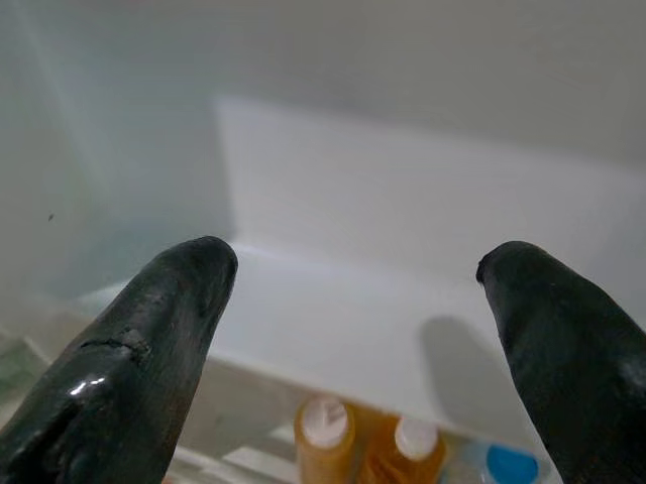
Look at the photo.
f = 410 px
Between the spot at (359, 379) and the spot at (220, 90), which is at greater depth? spot at (359, 379)
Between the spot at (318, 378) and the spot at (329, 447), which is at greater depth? spot at (329, 447)
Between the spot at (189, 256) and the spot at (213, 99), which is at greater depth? spot at (213, 99)
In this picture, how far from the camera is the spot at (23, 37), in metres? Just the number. 0.164
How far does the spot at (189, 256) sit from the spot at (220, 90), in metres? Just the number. 0.101
